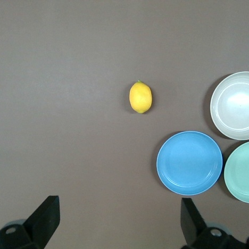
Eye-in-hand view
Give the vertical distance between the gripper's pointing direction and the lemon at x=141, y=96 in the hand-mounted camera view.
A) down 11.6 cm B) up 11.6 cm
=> B) up 11.6 cm
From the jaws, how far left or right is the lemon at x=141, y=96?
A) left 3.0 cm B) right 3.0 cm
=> B) right 3.0 cm
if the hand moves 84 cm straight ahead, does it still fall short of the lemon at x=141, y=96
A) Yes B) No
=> B) No
